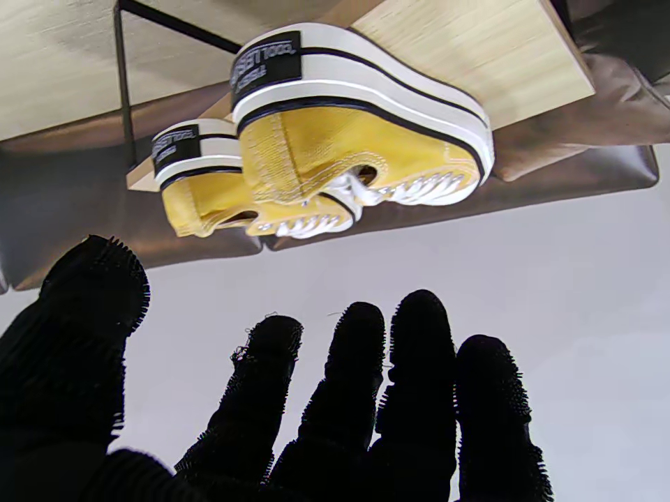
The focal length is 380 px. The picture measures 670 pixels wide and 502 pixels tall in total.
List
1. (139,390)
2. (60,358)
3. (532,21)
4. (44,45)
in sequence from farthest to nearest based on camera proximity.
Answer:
(139,390) → (44,45) → (532,21) → (60,358)

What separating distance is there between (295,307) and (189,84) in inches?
12.03

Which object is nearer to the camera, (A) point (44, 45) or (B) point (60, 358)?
(B) point (60, 358)

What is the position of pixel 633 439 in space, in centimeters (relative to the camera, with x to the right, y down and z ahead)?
(28.6, 18.3, 38.8)

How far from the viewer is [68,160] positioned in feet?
1.642

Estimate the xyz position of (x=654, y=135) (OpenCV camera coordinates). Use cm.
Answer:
(30.6, -11.0, 40.2)

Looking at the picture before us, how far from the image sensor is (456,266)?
42.7cm

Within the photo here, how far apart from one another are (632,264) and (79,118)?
671 millimetres

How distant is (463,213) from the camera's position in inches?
16.88

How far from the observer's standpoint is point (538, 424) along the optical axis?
0.401m

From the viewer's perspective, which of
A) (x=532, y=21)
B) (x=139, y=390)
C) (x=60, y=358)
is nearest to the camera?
(x=60, y=358)

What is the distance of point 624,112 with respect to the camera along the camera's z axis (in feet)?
1.335

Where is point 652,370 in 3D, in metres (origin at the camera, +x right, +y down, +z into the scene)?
(0.303, 0.116, 0.392)

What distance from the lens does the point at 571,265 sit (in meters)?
0.410

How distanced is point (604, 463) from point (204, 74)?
1.951 feet

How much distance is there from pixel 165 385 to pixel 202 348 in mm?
72

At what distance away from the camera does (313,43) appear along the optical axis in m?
0.164

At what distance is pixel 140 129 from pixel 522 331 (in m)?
0.521

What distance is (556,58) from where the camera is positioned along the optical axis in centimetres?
21.8

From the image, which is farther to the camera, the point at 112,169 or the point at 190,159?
the point at 112,169

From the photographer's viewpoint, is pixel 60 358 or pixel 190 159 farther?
pixel 190 159

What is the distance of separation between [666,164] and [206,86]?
0.502 m

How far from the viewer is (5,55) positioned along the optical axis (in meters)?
0.358
